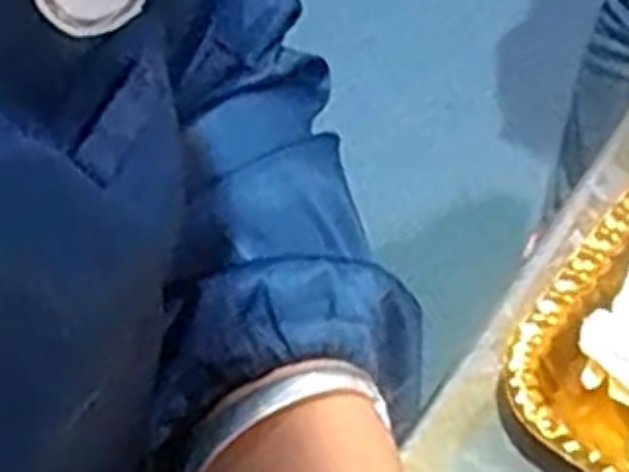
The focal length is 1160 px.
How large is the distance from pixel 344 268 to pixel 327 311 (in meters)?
0.015

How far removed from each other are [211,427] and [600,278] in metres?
0.143

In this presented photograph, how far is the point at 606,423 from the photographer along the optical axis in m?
0.377

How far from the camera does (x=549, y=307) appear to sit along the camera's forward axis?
38.1cm

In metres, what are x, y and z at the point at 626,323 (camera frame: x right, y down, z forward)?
(0.100, 0.028, 0.367)

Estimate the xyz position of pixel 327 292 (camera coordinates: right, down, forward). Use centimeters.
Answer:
(0.4, 1.6, 34.1)

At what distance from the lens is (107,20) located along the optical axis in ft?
0.710

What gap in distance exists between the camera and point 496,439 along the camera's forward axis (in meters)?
0.370

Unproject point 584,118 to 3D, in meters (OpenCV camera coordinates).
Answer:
(0.261, -0.113, 1.095)

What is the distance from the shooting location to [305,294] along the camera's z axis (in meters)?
0.338

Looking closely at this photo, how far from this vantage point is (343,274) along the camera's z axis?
0.346m

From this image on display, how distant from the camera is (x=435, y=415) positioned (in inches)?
14.82

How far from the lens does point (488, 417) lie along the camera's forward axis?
0.373m

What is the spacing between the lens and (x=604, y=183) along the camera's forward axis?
429mm
